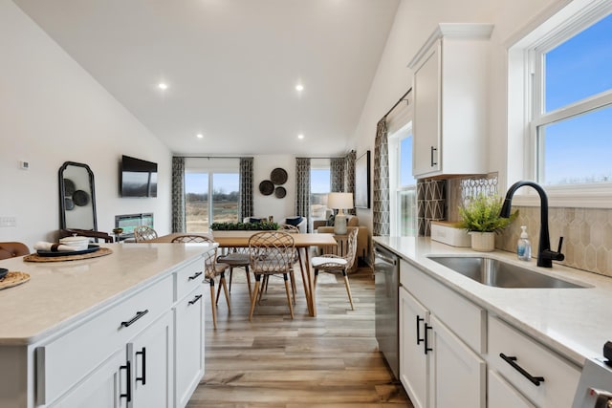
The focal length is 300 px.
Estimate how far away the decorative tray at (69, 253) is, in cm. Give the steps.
Endpoints: (37, 255), (100, 248)
Physical size ≈ 31.8 cm
Size in pixels = √((100 - 37)² + (255 - 248)²) = 63 px
Distance = focal length × physical size / size in pixels = 300 × 31.8 / 63 = 151.4 cm
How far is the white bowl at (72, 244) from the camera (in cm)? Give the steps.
Endpoints: (59, 243), (89, 243)
Physical size ≈ 16.1 cm
Size in pixels = 89 - 59 = 30 px
Distance = focal length × physical size / size in pixels = 300 × 16.1 / 30 = 161.0 cm
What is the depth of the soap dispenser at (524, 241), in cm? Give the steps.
Endpoints: (524, 225), (524, 260)
Physical size ≈ 17.3 cm
Size in pixels = 260 - 225 = 35 px
Distance = focal length × physical size / size in pixels = 300 × 17.3 / 35 = 148.3 cm
